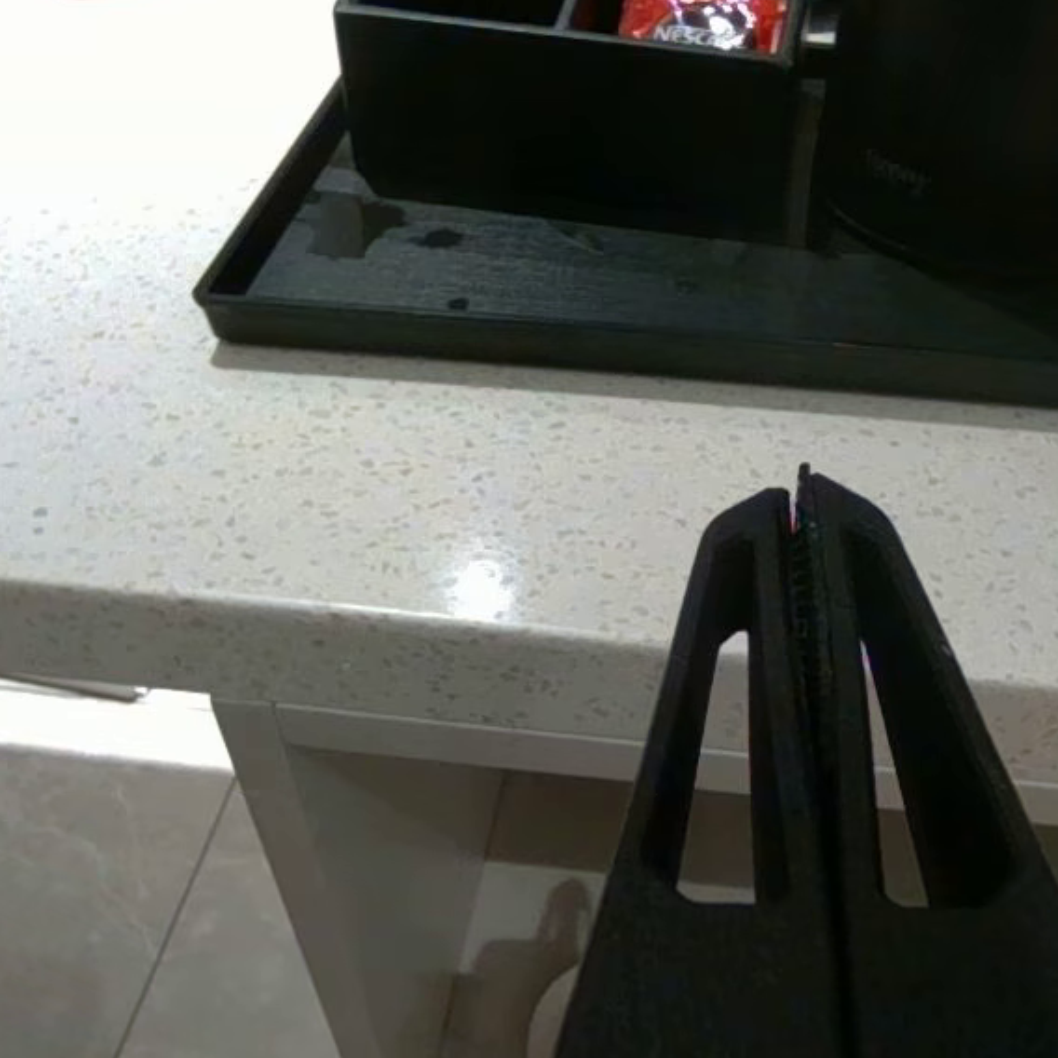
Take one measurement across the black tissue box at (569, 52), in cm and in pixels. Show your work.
Actual size ≈ 15.7 cm
Edge pixels: (336, 25), (798, 80)
Size in the image = √((798 − 336)² + (80 − 25)²) = 465 px
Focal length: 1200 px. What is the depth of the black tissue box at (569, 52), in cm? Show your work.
Depth = focal length × actual size ÷ size in the image = 1200 × 15.7 ÷ 465 = 40.5 cm
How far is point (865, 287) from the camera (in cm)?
39.9
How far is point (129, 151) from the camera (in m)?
0.439
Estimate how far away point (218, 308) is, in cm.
34.8
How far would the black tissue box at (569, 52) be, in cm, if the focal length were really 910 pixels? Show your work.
Depth = focal length × actual size ÷ size in the image = 910 × 15.7 ÷ 465 = 30.7 cm
